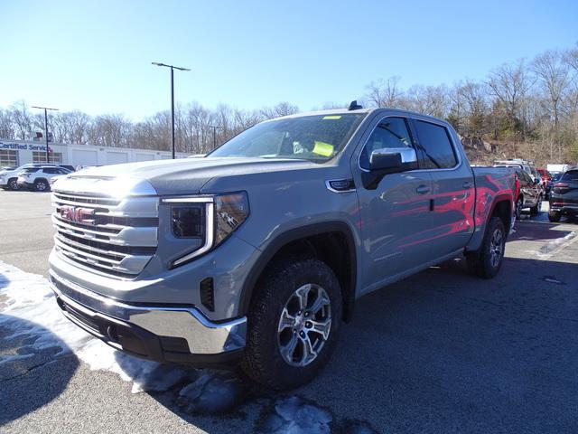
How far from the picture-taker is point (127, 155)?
66125mm

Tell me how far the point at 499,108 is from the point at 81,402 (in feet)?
236

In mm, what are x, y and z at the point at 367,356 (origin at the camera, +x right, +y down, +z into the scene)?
(626, 1119, 3260)

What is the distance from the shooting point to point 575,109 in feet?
172

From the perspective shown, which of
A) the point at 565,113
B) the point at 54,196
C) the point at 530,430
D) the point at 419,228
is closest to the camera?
the point at 530,430

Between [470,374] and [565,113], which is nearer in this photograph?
[470,374]

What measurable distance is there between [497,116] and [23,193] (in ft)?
209

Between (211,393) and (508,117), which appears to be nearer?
(211,393)

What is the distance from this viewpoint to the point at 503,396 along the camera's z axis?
2.73m

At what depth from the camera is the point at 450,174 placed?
169 inches

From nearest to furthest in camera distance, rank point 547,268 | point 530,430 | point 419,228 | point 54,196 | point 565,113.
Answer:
point 530,430 < point 54,196 < point 419,228 < point 547,268 < point 565,113

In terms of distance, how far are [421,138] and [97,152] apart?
216 feet

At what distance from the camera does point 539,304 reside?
15.4 feet

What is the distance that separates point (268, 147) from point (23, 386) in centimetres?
254

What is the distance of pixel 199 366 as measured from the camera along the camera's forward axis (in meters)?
2.29

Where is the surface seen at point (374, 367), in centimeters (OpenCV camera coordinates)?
(65, 114, 308)

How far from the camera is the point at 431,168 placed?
161 inches

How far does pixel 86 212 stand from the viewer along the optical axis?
8.02 feet

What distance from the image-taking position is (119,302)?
221 cm

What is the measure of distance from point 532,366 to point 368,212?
176cm

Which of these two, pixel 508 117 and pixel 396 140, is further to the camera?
pixel 508 117

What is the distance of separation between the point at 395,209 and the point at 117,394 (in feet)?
8.01

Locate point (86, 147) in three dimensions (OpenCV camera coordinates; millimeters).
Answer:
(-29918, -10195, 60000)
